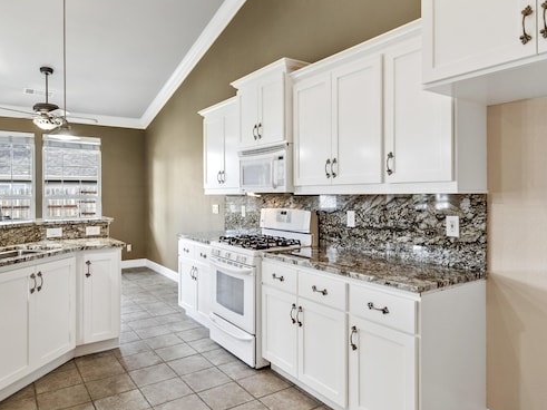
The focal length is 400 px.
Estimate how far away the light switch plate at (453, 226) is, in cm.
239.5
